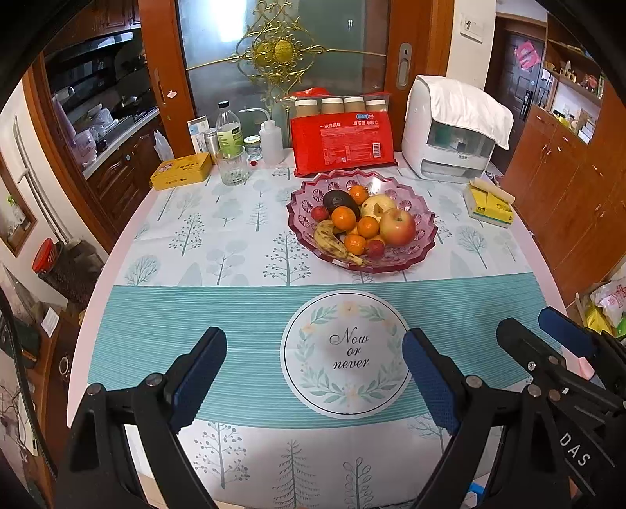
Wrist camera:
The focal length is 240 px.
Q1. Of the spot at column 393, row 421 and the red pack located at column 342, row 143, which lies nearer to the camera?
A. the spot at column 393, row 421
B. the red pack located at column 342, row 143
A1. A

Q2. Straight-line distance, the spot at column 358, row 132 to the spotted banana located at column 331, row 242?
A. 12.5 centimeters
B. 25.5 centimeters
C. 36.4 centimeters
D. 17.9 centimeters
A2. C

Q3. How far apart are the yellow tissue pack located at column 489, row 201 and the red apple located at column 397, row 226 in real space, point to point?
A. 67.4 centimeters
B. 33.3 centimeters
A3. B

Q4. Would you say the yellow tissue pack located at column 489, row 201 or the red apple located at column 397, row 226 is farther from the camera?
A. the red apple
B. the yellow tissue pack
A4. B

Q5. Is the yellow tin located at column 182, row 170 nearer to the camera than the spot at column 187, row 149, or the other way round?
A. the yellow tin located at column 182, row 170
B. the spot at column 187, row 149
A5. A

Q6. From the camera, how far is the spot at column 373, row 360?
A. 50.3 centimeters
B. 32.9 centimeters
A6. B

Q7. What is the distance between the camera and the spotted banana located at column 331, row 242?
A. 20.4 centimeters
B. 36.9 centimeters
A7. B

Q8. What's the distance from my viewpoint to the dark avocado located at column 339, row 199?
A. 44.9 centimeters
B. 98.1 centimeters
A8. A

